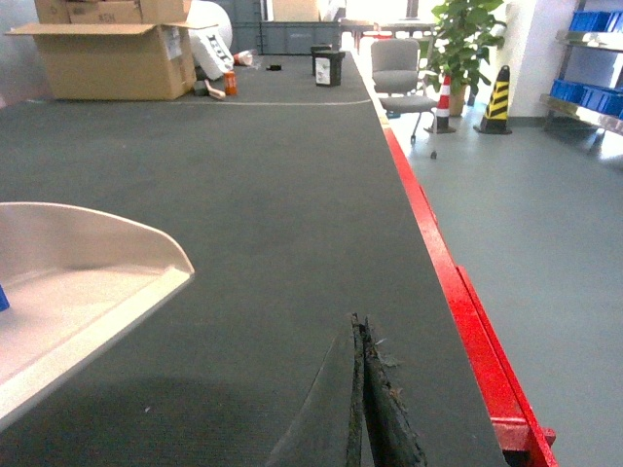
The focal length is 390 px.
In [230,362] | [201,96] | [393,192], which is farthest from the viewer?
[201,96]

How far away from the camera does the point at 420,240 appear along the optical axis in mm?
566

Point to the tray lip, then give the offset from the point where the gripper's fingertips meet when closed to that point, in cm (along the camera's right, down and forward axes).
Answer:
(110,325), offset (-14.0, 3.0, 14.3)

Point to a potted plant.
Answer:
[466,40]

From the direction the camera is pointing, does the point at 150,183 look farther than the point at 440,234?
Yes

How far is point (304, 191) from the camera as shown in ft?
2.381

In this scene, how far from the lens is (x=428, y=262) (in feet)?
1.689

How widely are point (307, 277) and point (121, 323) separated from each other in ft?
0.864

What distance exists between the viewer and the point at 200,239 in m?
0.571

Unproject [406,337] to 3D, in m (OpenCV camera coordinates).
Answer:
(0.089, 0.097, 0.394)

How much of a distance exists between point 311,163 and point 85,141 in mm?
609

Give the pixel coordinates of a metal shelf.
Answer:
[590, 40]

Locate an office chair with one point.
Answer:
[401,79]

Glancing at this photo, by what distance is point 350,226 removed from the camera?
0.608m

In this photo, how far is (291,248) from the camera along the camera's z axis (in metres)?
0.547

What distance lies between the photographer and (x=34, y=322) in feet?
0.872

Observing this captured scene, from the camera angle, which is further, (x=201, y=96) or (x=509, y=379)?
(x=201, y=96)

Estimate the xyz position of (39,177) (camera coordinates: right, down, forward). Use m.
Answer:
(-0.566, -0.130, 0.788)

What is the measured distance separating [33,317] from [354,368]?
28.1 cm

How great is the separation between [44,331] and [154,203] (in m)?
0.451

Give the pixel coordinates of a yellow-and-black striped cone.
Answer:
(498,97)

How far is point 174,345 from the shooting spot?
0.385 meters

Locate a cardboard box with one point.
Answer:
(108, 50)
